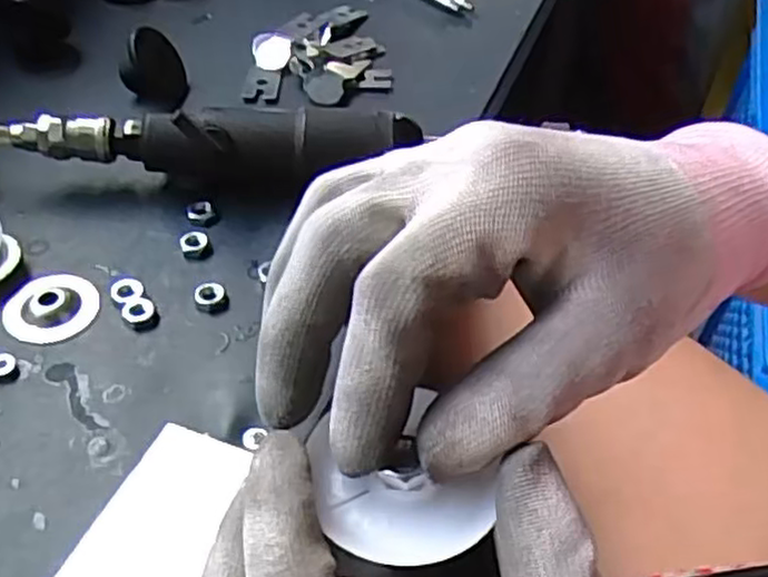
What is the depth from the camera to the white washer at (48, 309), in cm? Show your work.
Edge pixels: (1, 309), (99, 309)
Physical size across the line of sight ≈ 4.3 cm
Size in pixels = 99 − 1 = 98 px
Focal length ≈ 780 px
Distance from the camera = focal length × physical size ÷ size in pixels = 780 × 4.3 ÷ 98 = 34.2 cm
